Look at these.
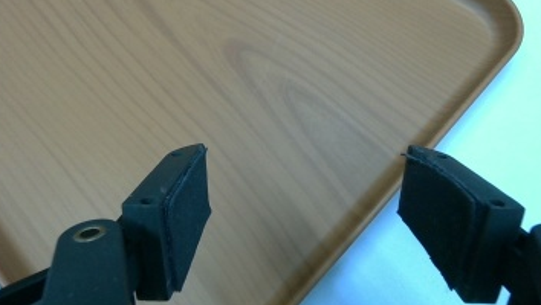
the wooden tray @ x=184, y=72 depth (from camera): 174 millimetres.
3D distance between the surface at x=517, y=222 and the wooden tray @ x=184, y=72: 154 millimetres.
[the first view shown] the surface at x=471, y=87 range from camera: 162 millimetres.
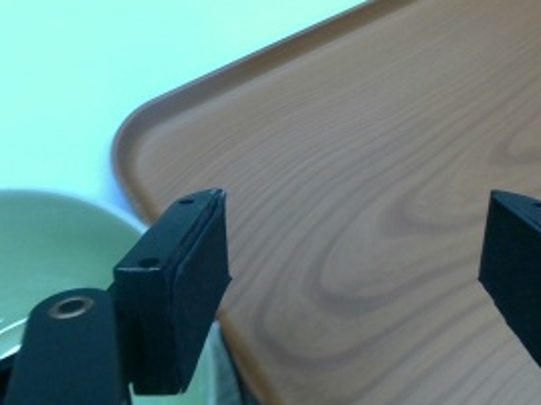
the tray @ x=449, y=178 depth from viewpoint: 215 millimetres.
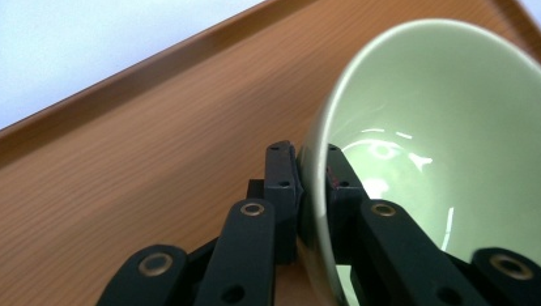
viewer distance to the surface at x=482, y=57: 90 millimetres.
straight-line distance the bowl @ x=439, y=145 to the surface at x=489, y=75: 41 millimetres.
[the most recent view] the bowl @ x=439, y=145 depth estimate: 129 millimetres.
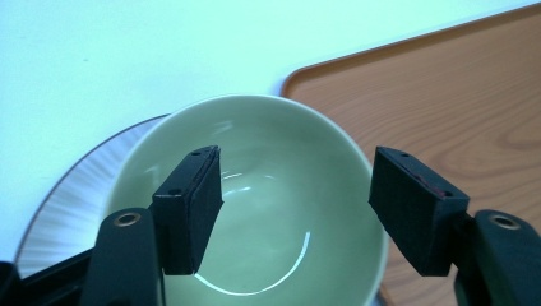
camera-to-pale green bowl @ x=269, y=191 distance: 181 millimetres.
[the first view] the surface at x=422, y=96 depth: 163 millimetres.
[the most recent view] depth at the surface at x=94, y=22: 238 millimetres.
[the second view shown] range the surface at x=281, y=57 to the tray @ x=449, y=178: 112 millimetres.
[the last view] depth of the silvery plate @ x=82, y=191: 162 millimetres.
